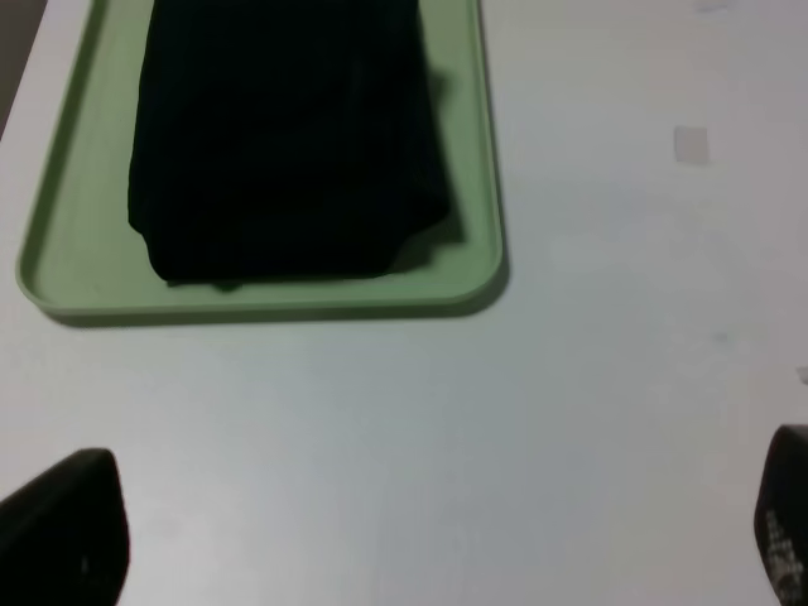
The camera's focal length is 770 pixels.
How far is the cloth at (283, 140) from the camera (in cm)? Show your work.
True span ≈ 16.6 cm
Opposite edges: (134, 140), (437, 140)
Span in the image = 437 − 134 = 303 px
Distance = focal length × true span / span in the image = 770 × 16.6 / 303 = 42.2 cm
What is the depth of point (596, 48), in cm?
52.1
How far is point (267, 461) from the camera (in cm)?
37.7
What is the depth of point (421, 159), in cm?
41.8
